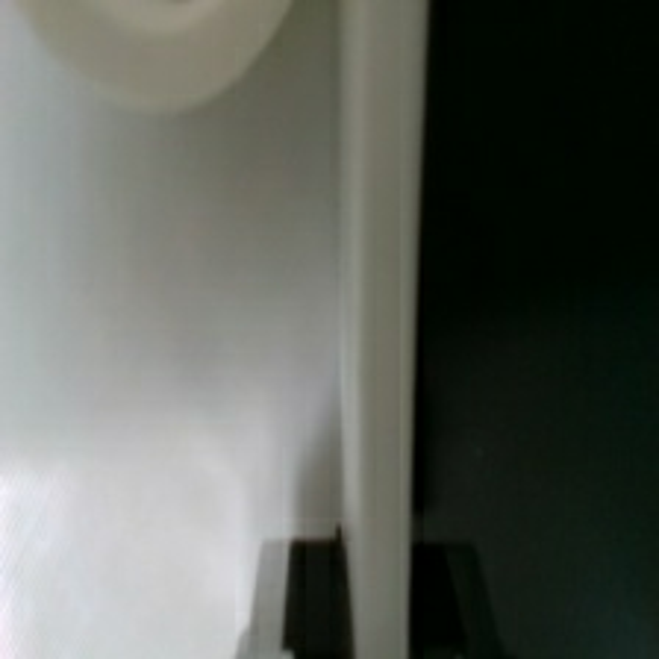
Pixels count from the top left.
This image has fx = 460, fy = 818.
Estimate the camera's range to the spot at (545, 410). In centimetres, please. It's 9.4 cm away.
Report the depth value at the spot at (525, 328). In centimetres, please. The depth is 9.0 cm.
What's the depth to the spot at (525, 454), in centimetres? Around 9.5 cm.
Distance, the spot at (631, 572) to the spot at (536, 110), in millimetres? Roughly 65 mm in a straight line.
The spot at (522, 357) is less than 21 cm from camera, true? yes
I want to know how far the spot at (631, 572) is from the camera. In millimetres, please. It's about 104 mm away.
